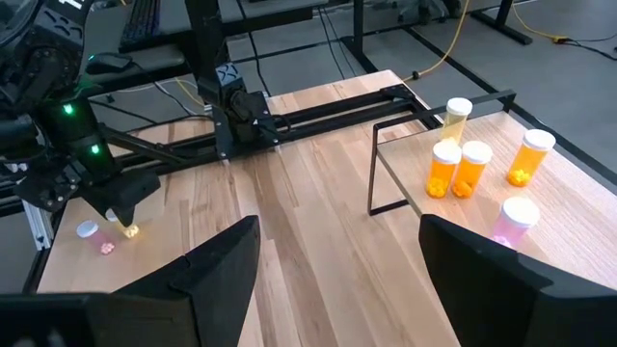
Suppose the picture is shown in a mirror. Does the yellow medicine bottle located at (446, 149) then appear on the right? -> no
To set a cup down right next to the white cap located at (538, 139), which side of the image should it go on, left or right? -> right
